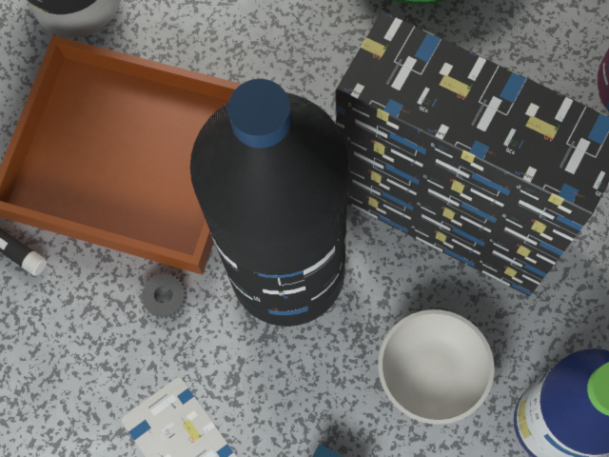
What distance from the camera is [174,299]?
2.599 ft

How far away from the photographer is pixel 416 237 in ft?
2.644

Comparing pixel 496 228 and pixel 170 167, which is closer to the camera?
pixel 496 228

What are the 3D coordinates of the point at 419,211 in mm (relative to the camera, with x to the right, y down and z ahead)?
(81, -12, 749)

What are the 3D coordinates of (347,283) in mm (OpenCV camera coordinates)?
(33, 42, 802)

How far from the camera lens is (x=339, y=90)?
62.7 cm

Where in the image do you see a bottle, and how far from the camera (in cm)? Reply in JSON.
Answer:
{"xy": [275, 201], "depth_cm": 55.1}

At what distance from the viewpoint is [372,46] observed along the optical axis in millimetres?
634

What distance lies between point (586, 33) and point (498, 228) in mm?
244

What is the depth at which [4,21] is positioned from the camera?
34.48 inches

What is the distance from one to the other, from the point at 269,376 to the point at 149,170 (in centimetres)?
18.9

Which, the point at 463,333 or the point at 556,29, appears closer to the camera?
the point at 463,333

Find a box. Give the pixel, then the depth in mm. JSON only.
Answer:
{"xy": [471, 153], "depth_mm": 612}

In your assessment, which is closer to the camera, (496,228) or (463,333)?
(496,228)

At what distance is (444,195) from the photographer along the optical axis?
27.30 inches

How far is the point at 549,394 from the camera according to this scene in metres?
0.650

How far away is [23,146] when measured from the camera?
825 mm

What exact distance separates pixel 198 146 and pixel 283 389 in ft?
0.865

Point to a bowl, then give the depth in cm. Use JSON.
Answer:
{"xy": [436, 367], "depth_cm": 77.8}

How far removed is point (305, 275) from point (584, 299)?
0.247 m
